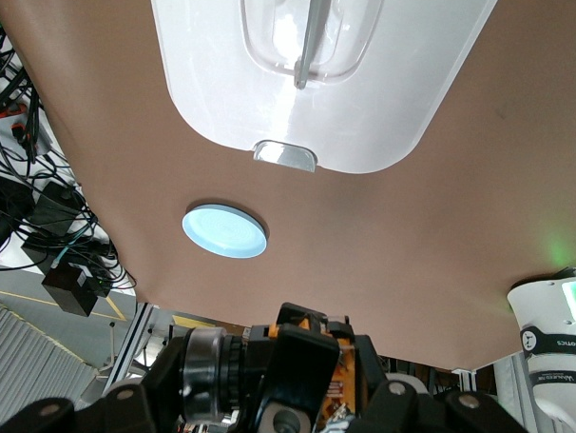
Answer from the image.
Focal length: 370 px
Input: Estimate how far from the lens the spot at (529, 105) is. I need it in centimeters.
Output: approx. 43.7 centimeters
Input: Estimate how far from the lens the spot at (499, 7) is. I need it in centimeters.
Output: approx. 36.2 centimeters
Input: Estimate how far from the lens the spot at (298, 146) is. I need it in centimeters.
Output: approx. 35.6 centimeters
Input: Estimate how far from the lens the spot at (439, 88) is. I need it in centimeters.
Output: approx. 28.1 centimeters
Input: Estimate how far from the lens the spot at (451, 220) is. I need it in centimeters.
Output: approx. 63.1 centimeters
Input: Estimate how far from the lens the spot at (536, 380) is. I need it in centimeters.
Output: approx. 63.7 centimeters
